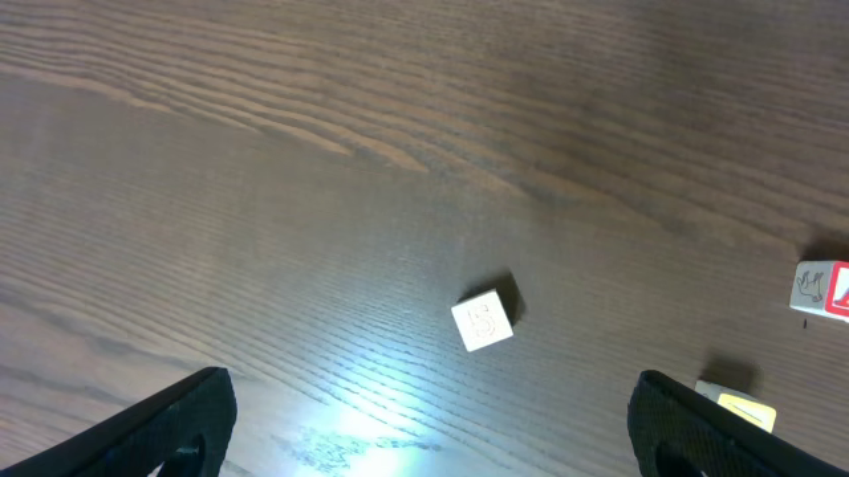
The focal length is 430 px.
**Question:** Approach-axis distance from fingertips to the block near (x=479, y=313), please.
A: 1181mm B: 302mm C: 597mm D: 153mm
**Answer:** D

**Question:** Is the block near (x=479, y=313) right of the gripper or left of it?
A: left B: right
**Answer:** B

